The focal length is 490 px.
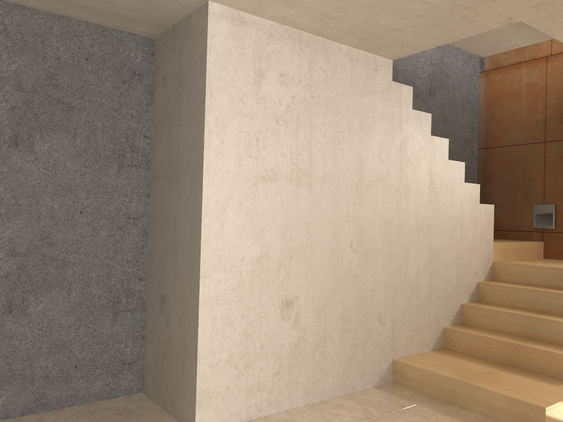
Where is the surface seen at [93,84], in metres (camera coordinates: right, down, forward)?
(-1.24, -0.83, 3.21)

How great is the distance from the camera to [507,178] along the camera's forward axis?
220 inches

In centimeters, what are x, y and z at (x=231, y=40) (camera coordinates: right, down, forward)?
(-30, -102, 291)

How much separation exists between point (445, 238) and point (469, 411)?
4.78ft

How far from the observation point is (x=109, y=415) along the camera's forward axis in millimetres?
3023

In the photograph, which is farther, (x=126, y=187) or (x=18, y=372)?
(x=126, y=187)

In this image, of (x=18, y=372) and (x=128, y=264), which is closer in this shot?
(x=18, y=372)

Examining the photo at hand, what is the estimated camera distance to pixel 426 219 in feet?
13.3

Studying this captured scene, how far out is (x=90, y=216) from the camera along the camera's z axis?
3.20 metres

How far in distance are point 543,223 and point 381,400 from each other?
10.0 feet

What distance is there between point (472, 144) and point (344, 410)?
3.85 metres

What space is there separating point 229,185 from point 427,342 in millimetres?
2276

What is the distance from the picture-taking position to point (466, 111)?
5759 mm

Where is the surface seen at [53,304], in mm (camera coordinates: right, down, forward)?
(-1438, 590, 3070)

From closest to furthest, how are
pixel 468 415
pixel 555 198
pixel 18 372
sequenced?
1. pixel 18 372
2. pixel 468 415
3. pixel 555 198

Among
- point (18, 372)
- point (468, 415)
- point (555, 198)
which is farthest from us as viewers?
point (555, 198)

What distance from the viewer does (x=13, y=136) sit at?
2933 mm

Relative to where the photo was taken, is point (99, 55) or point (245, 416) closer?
point (245, 416)

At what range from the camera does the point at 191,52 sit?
117 inches

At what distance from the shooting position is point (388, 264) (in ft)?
12.3

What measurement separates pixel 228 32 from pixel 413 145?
180cm

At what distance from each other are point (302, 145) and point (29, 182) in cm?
172

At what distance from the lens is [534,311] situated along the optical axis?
4034mm
